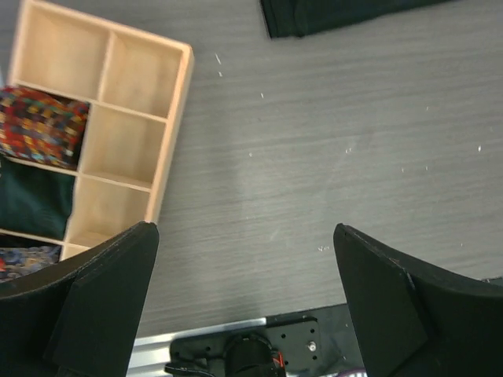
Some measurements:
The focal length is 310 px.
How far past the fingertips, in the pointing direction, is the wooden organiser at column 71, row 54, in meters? 0.255
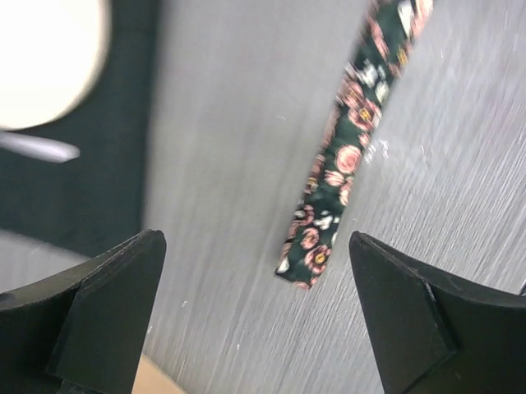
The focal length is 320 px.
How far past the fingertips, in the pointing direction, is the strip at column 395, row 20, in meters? 0.208
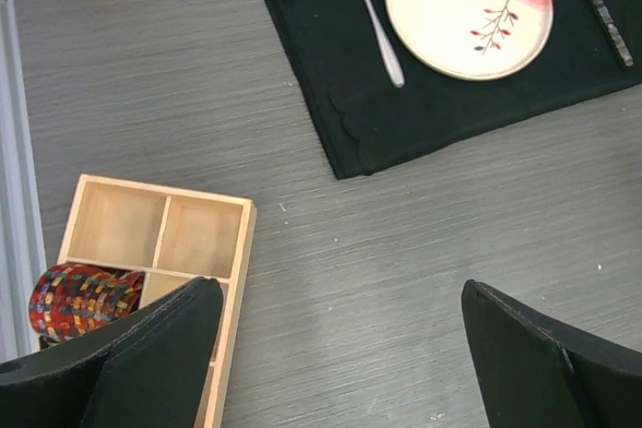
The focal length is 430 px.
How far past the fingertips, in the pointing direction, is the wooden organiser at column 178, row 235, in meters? 0.203
